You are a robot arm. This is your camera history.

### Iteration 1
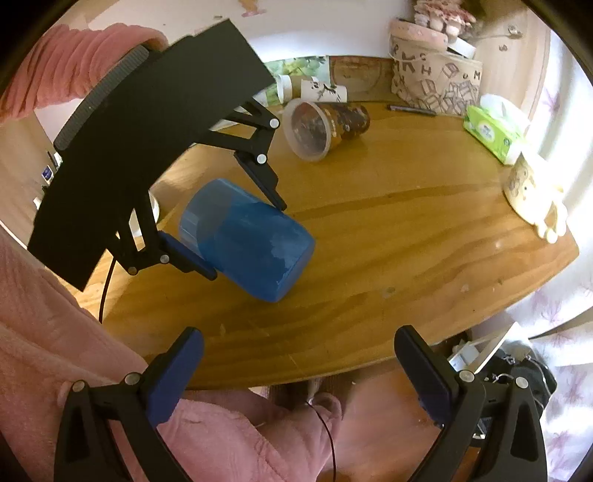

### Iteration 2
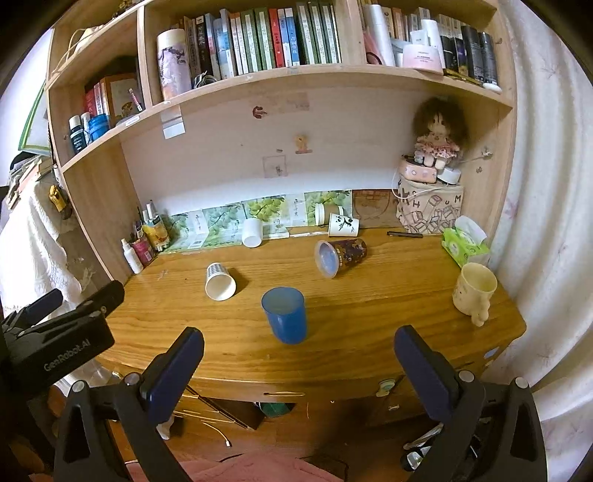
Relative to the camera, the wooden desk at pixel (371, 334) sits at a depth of 401 mm.
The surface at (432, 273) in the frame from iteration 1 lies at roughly 196 mm from the camera.
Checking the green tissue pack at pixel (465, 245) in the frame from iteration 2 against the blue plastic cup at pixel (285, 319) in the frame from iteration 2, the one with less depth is the blue plastic cup.
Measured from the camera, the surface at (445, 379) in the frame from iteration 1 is 63 mm away.
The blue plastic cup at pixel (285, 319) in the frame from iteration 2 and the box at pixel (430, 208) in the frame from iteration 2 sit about 517 mm from each other.
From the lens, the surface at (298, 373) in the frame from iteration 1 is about 169 mm away.
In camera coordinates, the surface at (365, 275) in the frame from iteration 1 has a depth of 204 mm.
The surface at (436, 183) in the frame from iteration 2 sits 559 mm from the camera.
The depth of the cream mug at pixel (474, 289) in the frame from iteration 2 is 342 mm.
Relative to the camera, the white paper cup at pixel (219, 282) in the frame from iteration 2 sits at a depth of 505 mm.
